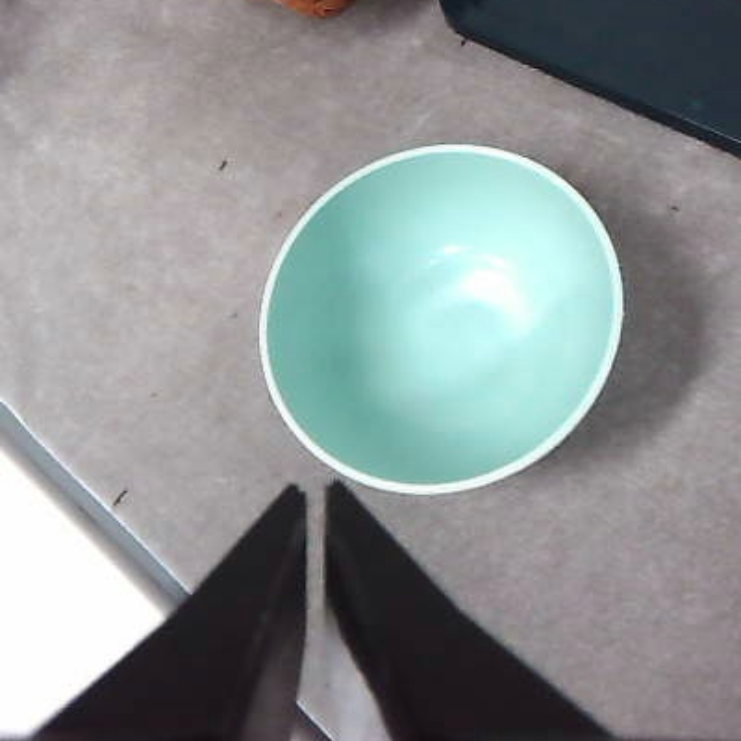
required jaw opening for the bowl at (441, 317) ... 0.12 m.
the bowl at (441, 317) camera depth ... 0.33 m.
